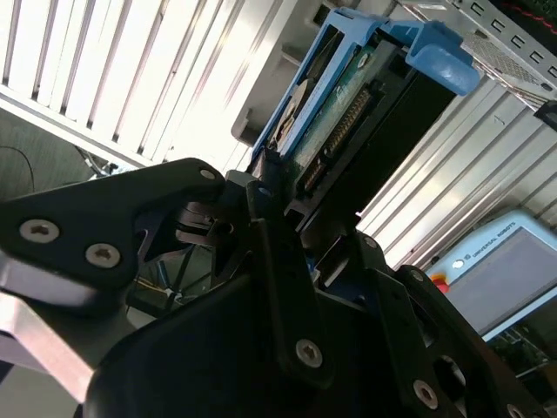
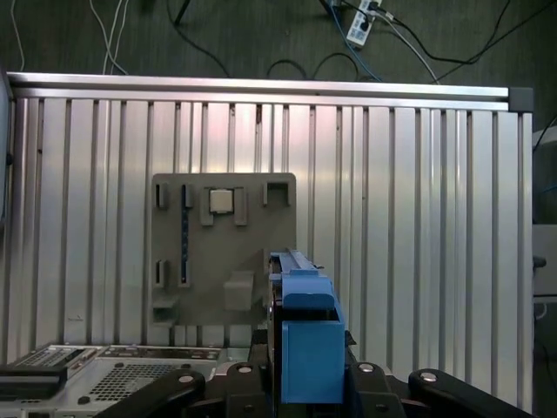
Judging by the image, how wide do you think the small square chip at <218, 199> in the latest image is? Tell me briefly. Approximately 3.2 centimetres.
